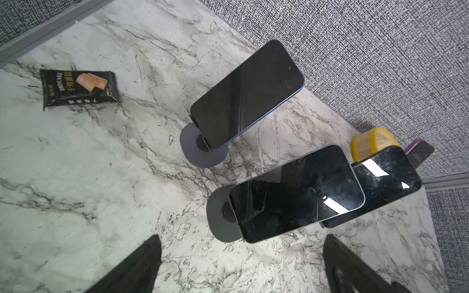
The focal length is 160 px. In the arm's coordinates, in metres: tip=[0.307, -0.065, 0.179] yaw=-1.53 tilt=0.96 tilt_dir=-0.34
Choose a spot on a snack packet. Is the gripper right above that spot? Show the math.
Snack packet: at (78, 88)
Spot straight below the gripper: (184, 231)
Offset right in the image ≈ -0.156 m
Offset up in the image ≈ 0.160 m
Image right, in the arm's axes = (cos(yaw), sin(yaw)) = (cos(-1.53), sin(-1.53)) = (0.041, -0.999)
Image up, in the arm's axes = (-sin(yaw), cos(yaw)) = (0.999, 0.041)
Move = offset right × image right + offset up × image up = -0.156 × (0.041, -0.999) + 0.160 × (0.999, 0.041) = (0.153, 0.162) m
Target = tip + move = (0.307, -0.065) + (0.153, 0.162) = (0.460, 0.097) m
Length of the move = √(0.153² + 0.162²) = 0.223 m
Lined up (within 0.02 m)? 0.223 ≥ 0.02, so no
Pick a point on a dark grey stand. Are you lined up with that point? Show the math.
Dark grey stand: at (218, 213)
Spot straight below the gripper: (184, 231)
Offset right in the image ≈ 0.048 m
Offset up in the image ≈ 0.023 m
Image right, in the arm's axes = (cos(yaw), sin(yaw)) = (cos(-1.53), sin(-1.53)) = (0.041, -0.999)
Image up, in the arm's axes = (-sin(yaw), cos(yaw)) = (0.999, 0.041)
Move = offset right × image right + offset up × image up = 0.048 × (0.041, -0.999) + 0.023 × (0.999, 0.041) = (0.025, -0.047) m
Target = tip + move = (0.307, -0.065) + (0.025, -0.047) = (0.332, -0.112) m
Length of the move = √(0.025² + (-0.047)²) = 0.053 m
Lined up (within 0.02 m)? 0.053 ≥ 0.02, so no
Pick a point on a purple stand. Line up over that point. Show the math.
Purple stand: at (200, 152)
Spot straight below the gripper: (184, 231)
Offset right in the image ≈ 0.012 m
Offset up in the image ≈ 0.113 m
Image right, in the arm's axes = (cos(yaw), sin(yaw)) = (cos(-1.53), sin(-1.53)) = (0.041, -0.999)
Image up, in the arm's axes = (-sin(yaw), cos(yaw)) = (0.999, 0.041)
Move = offset right × image right + offset up × image up = 0.012 × (0.041, -0.999) + 0.113 × (0.999, 0.041) = (0.113, -0.007) m
Target = tip + move = (0.307, -0.065) + (0.113, -0.007) = (0.420, -0.072) m
Length of the move = √(0.113² + (-0.007)²) = 0.113 m
Lined up before the move (within 0.02 m)? 0.113 ≥ 0.02, so no
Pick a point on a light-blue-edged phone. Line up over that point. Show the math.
Light-blue-edged phone: at (297, 193)
Spot straight below the gripper: (184, 231)
Offset right in the image ≈ 0.099 m
Offset up in the image ≈ 0.039 m
Image right, in the arm's axes = (cos(yaw), sin(yaw)) = (cos(-1.53), sin(-1.53)) = (0.041, -0.999)
Image up, in the arm's axes = (-sin(yaw), cos(yaw)) = (0.999, 0.041)
Move = offset right × image right + offset up × image up = 0.099 × (0.041, -0.999) + 0.039 × (0.999, 0.041) = (0.043, -0.097) m
Target = tip + move = (0.307, -0.065) + (0.043, -0.097) = (0.350, -0.162) m
Length of the move = √(0.043² + (-0.097)²) = 0.106 m
Lined up before the move (within 0.02 m)? 0.106 ≥ 0.02, so no
